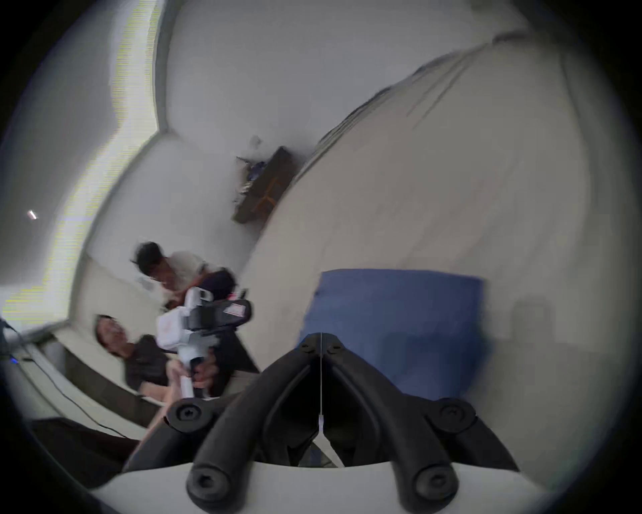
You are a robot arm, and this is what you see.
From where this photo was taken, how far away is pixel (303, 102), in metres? approximately 1.130 metres
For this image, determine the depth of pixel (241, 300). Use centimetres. approximately 26.6 centimetres
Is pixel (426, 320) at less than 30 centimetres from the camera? yes
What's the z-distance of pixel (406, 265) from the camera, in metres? approximately 0.234 metres
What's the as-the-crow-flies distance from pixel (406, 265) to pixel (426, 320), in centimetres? approximately 8.5 centimetres
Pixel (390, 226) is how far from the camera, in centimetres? approximately 29.6 centimetres
